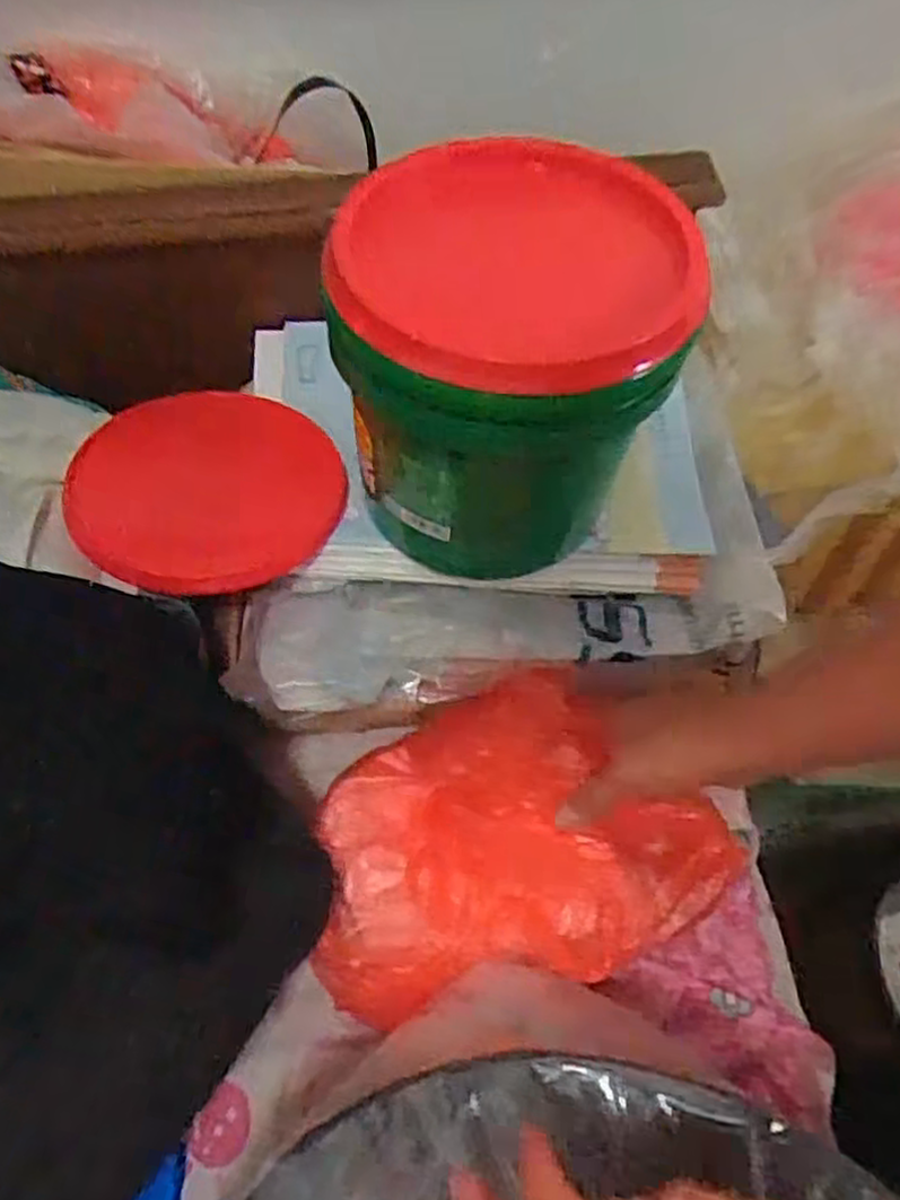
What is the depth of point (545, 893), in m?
0.479
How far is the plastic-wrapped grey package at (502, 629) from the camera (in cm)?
54.1
